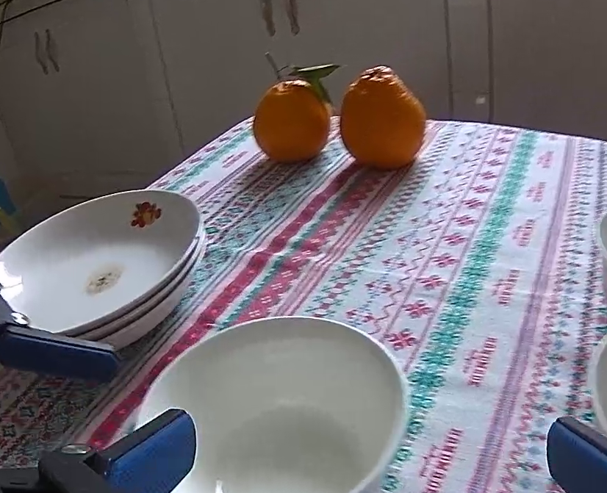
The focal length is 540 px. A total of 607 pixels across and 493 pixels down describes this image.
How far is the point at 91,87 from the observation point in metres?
1.525

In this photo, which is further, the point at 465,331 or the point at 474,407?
the point at 465,331

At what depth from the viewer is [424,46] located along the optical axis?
106.9 centimetres

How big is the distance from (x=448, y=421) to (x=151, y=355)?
18.7cm

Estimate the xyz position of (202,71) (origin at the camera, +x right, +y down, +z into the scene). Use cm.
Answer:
(-26.4, -44.5, 133.3)

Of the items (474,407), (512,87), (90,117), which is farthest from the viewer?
(90,117)

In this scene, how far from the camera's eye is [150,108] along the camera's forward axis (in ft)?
4.827

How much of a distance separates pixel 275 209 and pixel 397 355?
210 millimetres

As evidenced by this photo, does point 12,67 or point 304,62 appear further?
point 12,67

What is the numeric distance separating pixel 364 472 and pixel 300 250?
0.706 feet

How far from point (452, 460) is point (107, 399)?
20.0cm

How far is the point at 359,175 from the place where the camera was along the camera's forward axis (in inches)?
19.68

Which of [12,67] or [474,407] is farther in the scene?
[12,67]

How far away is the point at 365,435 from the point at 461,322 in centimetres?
12.1

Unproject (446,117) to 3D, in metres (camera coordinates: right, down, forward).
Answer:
(0.302, -0.283, 1.132)

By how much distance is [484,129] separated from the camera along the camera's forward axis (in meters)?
0.560

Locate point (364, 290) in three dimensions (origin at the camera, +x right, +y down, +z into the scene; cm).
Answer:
(3.9, 2.9, 35.4)

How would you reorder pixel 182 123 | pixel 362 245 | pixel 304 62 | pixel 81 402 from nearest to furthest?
pixel 81 402
pixel 362 245
pixel 304 62
pixel 182 123

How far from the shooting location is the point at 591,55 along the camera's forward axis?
91.7 centimetres

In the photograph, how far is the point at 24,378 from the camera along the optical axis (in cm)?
33.2

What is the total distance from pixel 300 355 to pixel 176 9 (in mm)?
1245

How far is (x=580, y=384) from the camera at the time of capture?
0.830 feet

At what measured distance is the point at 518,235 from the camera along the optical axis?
38.4 cm
